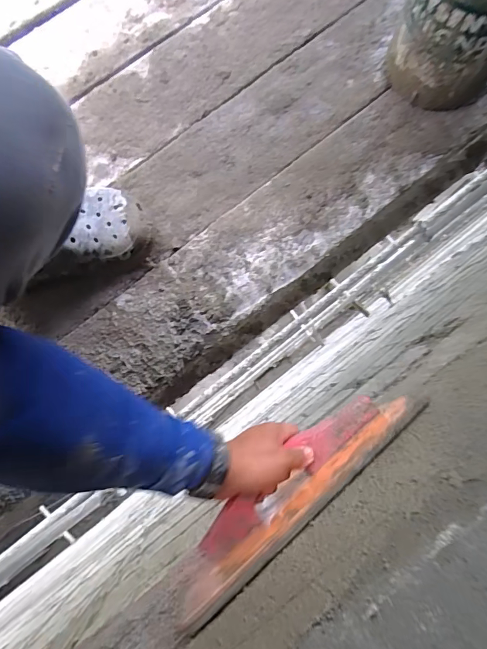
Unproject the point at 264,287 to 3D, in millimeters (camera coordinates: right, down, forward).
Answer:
(32, -56, 629)

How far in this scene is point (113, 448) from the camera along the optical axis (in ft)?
1.130

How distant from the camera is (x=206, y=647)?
0.329m

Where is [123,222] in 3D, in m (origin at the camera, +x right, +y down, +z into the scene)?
(-0.175, -0.148, 0.600)

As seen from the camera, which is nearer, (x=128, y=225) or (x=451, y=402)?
(x=451, y=402)

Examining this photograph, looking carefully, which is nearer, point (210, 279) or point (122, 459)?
point (122, 459)

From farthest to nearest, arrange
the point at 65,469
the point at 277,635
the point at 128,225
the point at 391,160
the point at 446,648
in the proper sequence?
the point at 391,160 > the point at 128,225 > the point at 65,469 > the point at 277,635 > the point at 446,648

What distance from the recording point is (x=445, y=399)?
0.446 m

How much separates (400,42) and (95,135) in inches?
19.83

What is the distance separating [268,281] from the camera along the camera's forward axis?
63.1 centimetres

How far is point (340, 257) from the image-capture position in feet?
2.484

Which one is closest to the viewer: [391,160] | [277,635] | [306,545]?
[277,635]

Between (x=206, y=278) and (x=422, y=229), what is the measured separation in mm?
2174

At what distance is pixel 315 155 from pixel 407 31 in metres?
0.213

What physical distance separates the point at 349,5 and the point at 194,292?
1.960 feet

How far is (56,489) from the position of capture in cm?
35.0

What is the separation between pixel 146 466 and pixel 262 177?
49.5 centimetres

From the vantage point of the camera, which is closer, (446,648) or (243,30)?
(446,648)

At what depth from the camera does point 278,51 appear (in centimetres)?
72.1

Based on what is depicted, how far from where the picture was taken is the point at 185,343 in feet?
2.001

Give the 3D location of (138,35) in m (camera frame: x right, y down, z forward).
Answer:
(-0.181, -0.496, 0.710)

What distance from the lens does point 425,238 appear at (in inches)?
94.36
